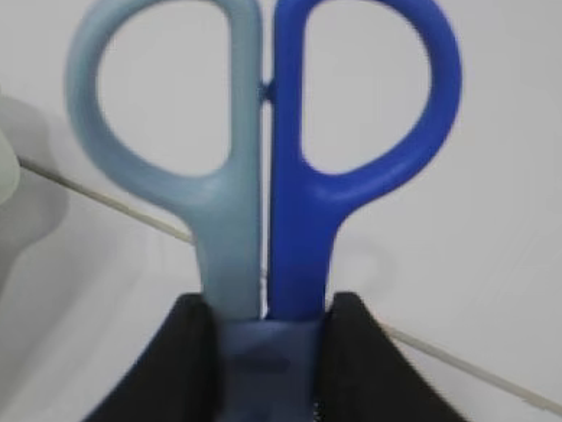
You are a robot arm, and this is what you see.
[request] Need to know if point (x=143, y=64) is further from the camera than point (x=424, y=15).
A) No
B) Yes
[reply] B
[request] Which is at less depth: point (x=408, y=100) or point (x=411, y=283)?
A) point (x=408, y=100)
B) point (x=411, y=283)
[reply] B
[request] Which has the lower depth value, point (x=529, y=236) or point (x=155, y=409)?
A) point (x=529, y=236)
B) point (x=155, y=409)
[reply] B
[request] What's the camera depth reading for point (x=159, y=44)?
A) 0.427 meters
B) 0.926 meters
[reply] A
